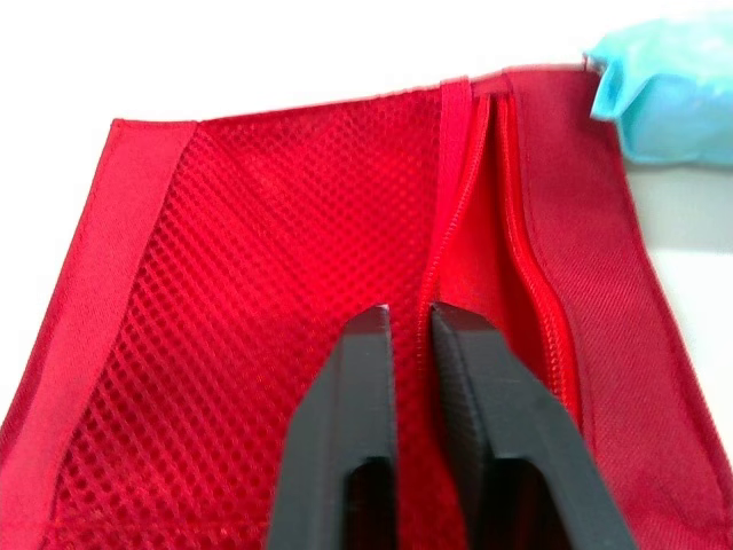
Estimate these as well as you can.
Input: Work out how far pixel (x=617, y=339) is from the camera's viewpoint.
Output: approximately 10cm
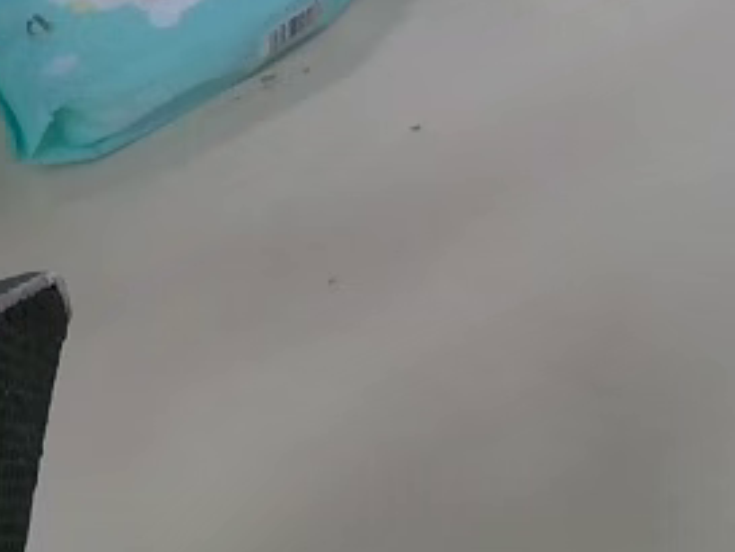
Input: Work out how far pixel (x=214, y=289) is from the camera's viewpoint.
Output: approximately 21cm
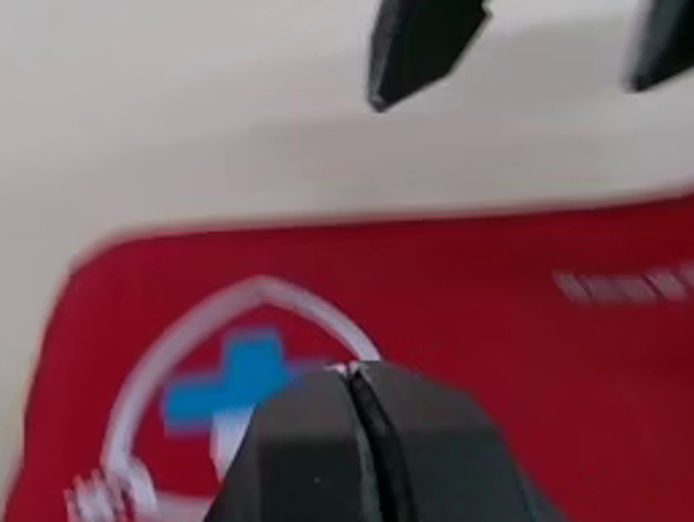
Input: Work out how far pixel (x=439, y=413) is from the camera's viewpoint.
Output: approximately 8cm
